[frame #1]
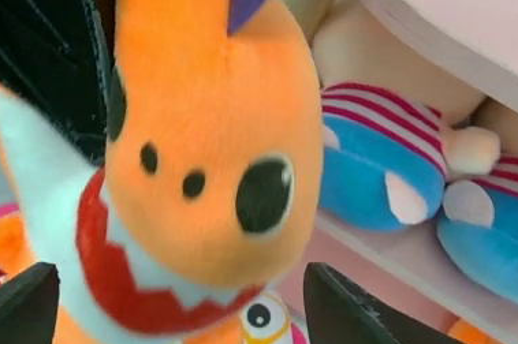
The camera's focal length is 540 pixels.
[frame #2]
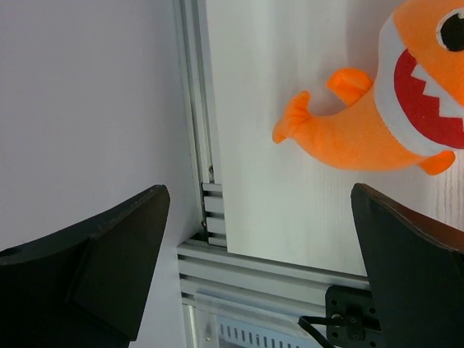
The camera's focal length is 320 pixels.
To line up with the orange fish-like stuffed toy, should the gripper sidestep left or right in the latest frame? Right.
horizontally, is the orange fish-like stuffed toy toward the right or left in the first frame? Left.
